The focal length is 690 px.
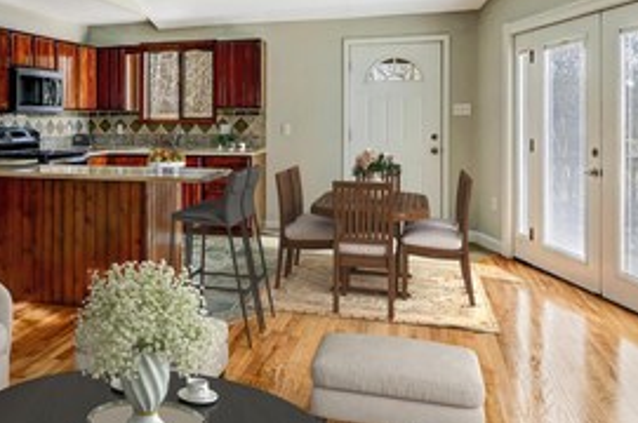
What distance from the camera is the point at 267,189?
7.88 metres

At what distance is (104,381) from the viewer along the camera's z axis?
2223 mm

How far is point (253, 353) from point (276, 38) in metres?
4.59

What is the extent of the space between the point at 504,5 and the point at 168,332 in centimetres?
578

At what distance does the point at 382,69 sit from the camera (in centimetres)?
761

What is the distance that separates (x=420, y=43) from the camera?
7502 mm

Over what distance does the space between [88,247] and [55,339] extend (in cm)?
76

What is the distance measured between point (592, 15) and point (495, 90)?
5.41 feet

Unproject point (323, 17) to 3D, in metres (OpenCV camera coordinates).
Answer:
(0.03, -2.13, 7.50)

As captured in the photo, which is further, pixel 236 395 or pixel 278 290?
pixel 278 290

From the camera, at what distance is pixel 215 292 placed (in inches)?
202

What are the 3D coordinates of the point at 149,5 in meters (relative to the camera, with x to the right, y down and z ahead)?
(-1.81, -2.21, 6.99)

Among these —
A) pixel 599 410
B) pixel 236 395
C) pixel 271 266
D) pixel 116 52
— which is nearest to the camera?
pixel 236 395

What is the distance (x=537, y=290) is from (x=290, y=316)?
6.76 ft

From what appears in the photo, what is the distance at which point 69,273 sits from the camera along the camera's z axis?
4549mm

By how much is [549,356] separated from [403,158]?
3.72 m

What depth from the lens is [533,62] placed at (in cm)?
631

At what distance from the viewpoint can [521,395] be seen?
3672 mm

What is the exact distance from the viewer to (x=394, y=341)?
314 cm

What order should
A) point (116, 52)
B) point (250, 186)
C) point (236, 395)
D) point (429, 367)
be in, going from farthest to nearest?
point (116, 52) → point (250, 186) → point (429, 367) → point (236, 395)

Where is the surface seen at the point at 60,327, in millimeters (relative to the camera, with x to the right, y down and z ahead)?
(-1593, 715, 4138)

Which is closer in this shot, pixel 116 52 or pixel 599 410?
pixel 599 410

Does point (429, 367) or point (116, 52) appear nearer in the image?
point (429, 367)
